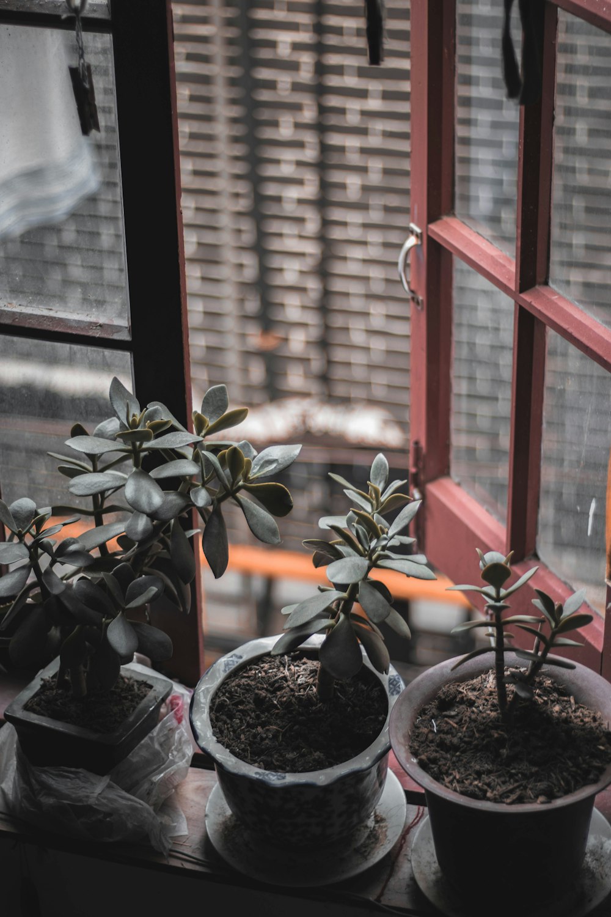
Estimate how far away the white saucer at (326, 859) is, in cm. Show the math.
Endpoints: (206, 836), (406, 820)
Actual span ~ 28.9 cm
Span in the image = sqrt((406 - 206)**2 + (836 - 820)**2) = 201 px
Focal length ~ 1010 px
Depth = focal length * actual span / span in the image = 1010 * 28.9 / 201 = 145.2 cm
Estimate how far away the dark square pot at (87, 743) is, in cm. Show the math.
Endpoints: (4, 714), (158, 714)
Actual span ~ 21.9 cm
Span in the image = 158 - 4 = 154 px
Depth = focal length * actual span / span in the image = 1010 * 21.9 / 154 = 143.6 cm
